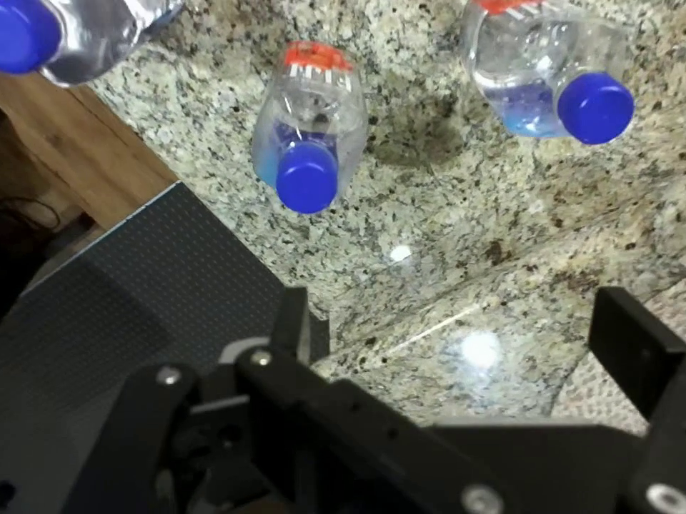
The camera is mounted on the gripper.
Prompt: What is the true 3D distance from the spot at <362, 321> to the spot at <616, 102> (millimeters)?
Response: Around 293 millimeters.

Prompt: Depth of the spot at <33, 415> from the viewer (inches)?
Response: Around 75.6 inches.

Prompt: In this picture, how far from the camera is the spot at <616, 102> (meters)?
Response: Around 0.237 meters.

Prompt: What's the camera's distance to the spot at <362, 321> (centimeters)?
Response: Around 47.7 centimeters.

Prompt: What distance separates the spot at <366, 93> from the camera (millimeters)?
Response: Around 414 millimeters.

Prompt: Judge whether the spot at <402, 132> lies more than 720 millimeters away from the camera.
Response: No.

